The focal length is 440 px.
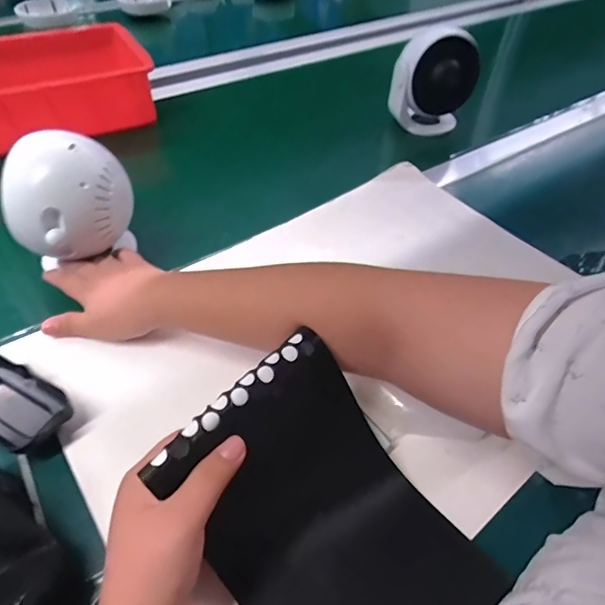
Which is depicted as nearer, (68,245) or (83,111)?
(68,245)

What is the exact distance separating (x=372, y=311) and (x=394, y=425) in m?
0.12

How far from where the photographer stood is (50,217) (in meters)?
0.37

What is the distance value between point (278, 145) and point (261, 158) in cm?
5.3

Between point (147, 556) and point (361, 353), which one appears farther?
point (361, 353)

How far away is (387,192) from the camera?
1.770 ft

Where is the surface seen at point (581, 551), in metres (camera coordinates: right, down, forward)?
(0.135, 0.121, 0.212)

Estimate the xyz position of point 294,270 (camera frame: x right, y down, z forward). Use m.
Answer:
(-0.006, -0.024, 0.330)

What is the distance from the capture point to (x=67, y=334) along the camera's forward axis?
15.31 inches

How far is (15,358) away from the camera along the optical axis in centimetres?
37.4

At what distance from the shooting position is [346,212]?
53.1 cm

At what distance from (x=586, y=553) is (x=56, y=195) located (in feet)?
1.42

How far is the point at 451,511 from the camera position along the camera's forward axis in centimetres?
32.6

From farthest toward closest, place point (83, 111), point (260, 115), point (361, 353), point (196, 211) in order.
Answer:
point (196, 211) > point (260, 115) > point (83, 111) > point (361, 353)

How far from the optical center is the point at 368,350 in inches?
11.05

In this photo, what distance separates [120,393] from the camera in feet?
1.16

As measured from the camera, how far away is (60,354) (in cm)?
37.9

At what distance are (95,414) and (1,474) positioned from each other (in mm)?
70

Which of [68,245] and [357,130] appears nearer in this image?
[68,245]

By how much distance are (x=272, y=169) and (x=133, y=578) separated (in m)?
0.82

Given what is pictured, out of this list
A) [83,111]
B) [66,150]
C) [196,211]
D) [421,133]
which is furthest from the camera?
[196,211]

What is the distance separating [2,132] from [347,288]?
1.826 ft

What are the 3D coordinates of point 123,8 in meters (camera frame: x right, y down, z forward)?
(-0.387, -0.634, 0.963)
